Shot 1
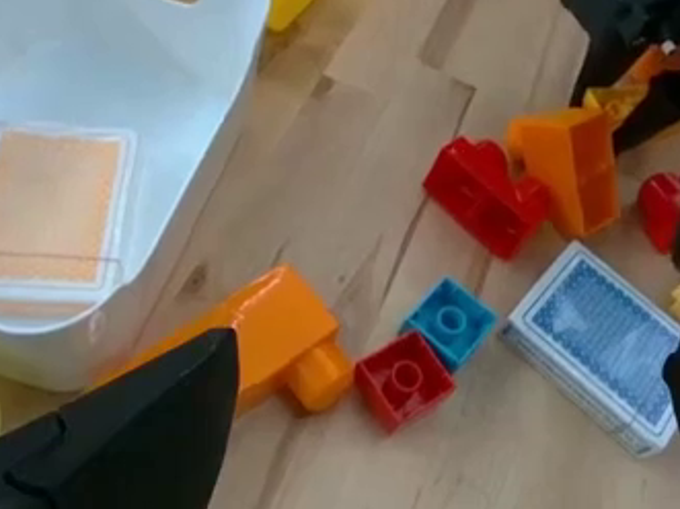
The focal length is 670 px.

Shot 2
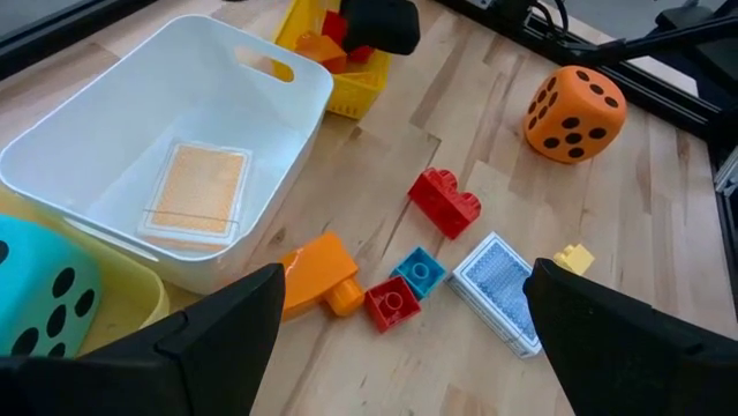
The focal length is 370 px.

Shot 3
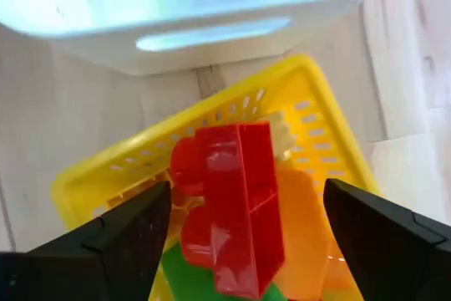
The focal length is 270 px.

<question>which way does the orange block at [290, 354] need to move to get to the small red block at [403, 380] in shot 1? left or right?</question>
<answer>Right</answer>
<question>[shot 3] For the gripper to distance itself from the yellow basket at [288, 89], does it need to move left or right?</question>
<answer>Left</answer>
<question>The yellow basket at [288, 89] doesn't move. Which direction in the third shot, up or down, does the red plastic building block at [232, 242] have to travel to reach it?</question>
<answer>Up</answer>
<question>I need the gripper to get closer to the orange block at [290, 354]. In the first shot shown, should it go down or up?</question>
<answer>Down</answer>
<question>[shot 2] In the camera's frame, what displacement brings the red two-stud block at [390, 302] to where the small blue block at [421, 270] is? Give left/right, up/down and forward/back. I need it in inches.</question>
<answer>1.0 inches to the right, 0.9 inches up, 0.6 inches forward</answer>
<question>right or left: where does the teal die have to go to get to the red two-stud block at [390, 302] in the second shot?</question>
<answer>Right</answer>
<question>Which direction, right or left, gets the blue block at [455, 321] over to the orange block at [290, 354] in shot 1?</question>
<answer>Left</answer>
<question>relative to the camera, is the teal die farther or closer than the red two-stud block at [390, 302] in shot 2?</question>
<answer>Closer</answer>
